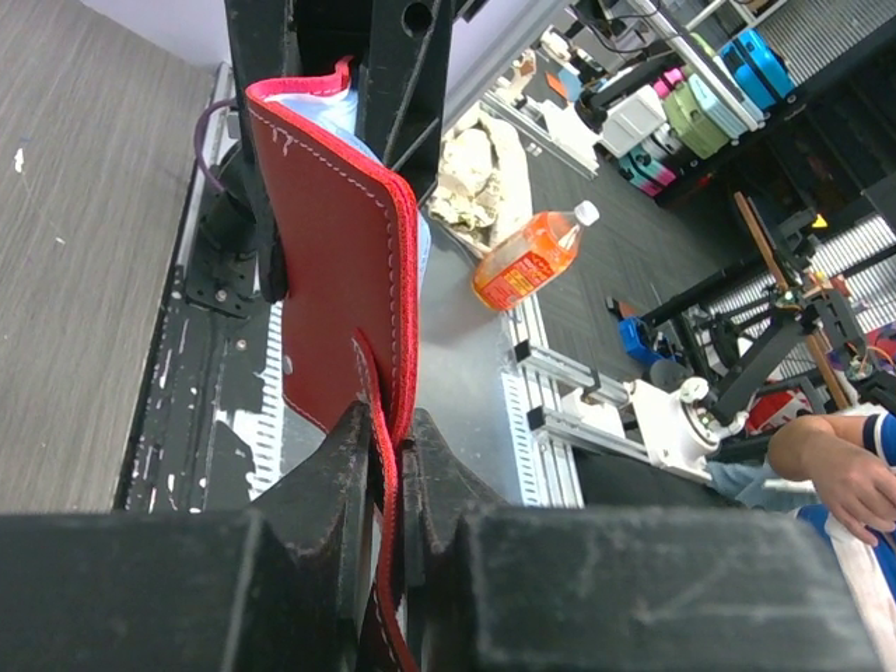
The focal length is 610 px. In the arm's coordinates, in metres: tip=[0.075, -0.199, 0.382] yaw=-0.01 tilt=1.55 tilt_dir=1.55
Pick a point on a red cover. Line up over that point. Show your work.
Red cover: at (339, 265)
Spot straight below the gripper: (53, 657)
Offset right in the picture ≈ -0.031 m (measured parallel to the ground, though from here the point appears right of the landing spot)
Offset up in the picture ≈ 0.012 m
Picture right, in the arm's axes = (cos(yaw), sin(yaw)) = (cos(-0.01), sin(-0.01)) = (1.000, -0.010)
Picture up, in the arm's axes = (-sin(yaw), cos(yaw)) = (0.010, 1.000)
Move = offset right × picture right + offset up × picture up = -0.031 × (1.000, -0.010) + 0.012 × (0.010, 1.000) = (-0.031, 0.012) m
Goal = tip + move = (0.075, -0.199) + (-0.031, 0.012) = (0.044, -0.187) m
Length of the move = √((-0.031)² + 0.012²) = 0.033 m
Lined up before the move (within 0.02 m)? 0.033 ≥ 0.02, so no
